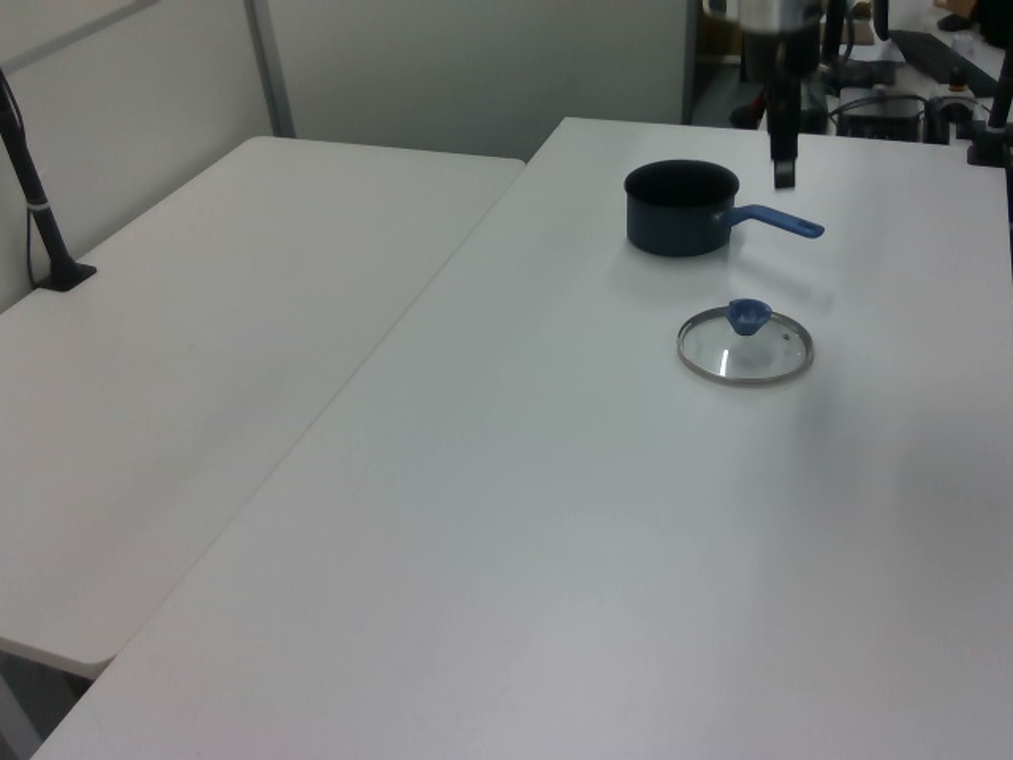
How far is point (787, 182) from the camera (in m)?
1.037
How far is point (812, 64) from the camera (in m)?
0.987
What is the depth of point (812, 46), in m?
0.977
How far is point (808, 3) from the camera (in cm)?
94.0
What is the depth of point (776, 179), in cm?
104.5
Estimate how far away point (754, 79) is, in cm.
100.7
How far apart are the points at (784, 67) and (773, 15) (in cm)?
5.7
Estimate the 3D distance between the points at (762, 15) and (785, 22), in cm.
2.4
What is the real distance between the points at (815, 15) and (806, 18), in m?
0.010
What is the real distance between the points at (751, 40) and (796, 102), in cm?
8.2
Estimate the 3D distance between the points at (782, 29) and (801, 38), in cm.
2.8
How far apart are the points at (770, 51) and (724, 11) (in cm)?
7.1
